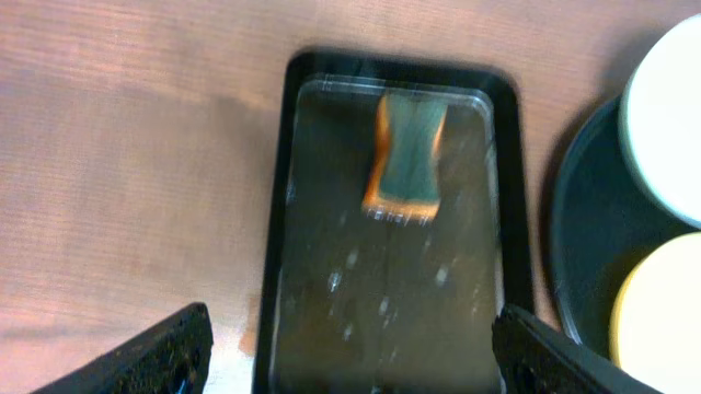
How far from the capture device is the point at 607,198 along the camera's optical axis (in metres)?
0.310

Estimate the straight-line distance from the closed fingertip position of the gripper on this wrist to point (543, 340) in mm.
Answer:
46

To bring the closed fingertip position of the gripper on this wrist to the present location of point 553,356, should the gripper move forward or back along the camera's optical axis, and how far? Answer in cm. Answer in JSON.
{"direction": "back", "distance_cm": 2.6}

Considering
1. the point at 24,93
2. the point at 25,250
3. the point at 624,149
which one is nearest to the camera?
the point at 25,250

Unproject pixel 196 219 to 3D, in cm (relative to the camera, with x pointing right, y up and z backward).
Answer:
(-11.9, -1.6, -26.9)

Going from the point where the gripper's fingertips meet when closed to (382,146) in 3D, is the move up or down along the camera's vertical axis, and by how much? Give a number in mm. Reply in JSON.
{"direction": "up", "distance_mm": 74}

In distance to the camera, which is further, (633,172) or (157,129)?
(633,172)

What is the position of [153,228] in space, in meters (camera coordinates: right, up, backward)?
(-0.149, -0.023, -0.263)

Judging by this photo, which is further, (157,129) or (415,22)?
(415,22)

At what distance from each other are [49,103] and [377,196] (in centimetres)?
26.7

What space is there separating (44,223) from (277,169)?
0.174 metres

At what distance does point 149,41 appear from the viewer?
0.301 m

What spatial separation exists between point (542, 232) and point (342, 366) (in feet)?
0.643

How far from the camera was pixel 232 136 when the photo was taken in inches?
11.37

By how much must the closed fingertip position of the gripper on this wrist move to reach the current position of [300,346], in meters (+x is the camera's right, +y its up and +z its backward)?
(-0.037, -0.072, -0.157)

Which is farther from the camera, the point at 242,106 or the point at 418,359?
the point at 242,106

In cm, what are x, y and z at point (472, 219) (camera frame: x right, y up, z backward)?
(9.7, -1.8, -29.1)

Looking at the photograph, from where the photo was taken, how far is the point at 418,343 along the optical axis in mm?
263

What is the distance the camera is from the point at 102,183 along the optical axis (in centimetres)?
26.7

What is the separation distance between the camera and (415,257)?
27.9 centimetres

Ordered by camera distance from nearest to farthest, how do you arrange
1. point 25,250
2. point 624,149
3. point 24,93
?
point 25,250
point 24,93
point 624,149

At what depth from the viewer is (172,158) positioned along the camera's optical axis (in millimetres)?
278

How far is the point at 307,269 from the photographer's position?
0.266m

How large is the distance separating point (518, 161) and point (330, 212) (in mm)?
151

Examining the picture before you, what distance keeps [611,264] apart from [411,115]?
21.0 centimetres

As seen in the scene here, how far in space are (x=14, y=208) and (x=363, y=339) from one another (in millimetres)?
270

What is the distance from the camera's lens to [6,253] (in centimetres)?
24.7
